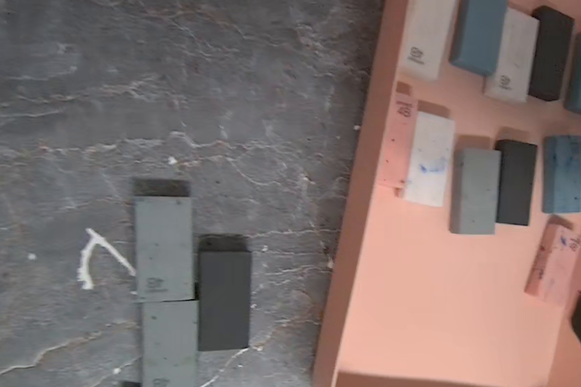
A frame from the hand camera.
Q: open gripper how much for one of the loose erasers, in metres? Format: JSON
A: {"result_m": 0.026}
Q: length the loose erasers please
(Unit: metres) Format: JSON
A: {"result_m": 0.052}
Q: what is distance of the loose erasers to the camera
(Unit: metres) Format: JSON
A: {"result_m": 0.211}
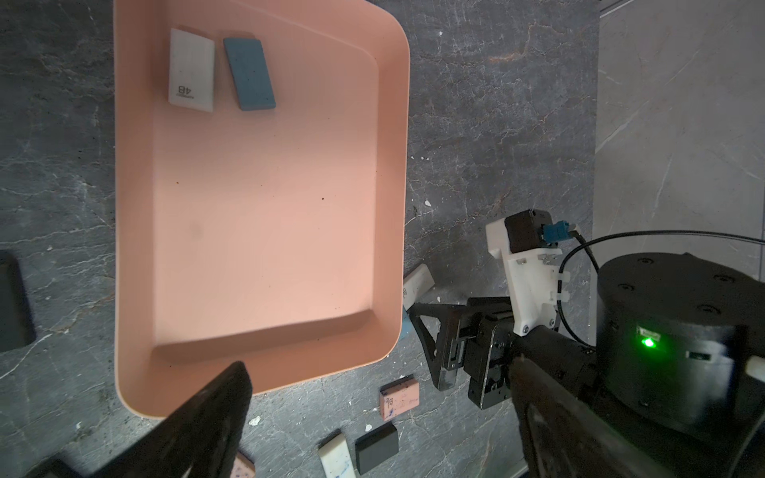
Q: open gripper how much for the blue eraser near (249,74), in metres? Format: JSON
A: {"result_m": 0.025}
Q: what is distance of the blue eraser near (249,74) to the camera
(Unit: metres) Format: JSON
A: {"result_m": 0.193}
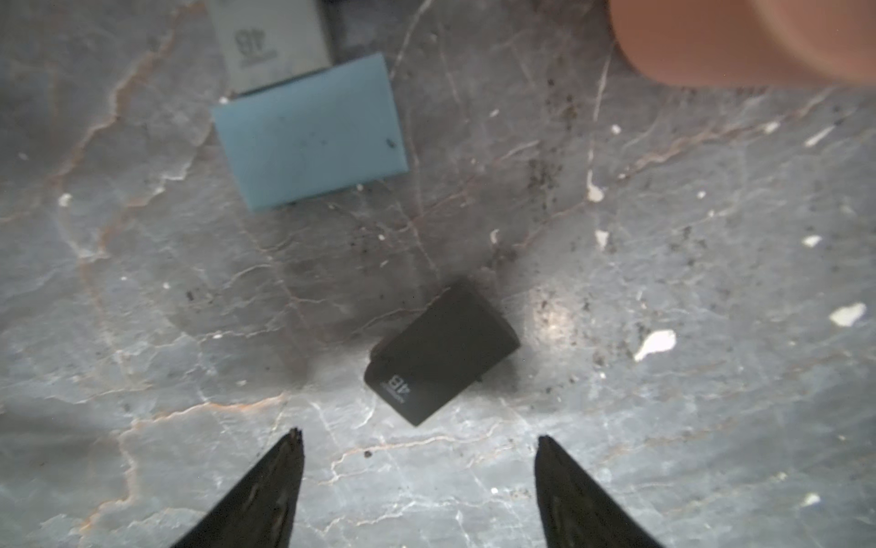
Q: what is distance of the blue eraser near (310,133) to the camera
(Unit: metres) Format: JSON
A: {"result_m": 0.078}
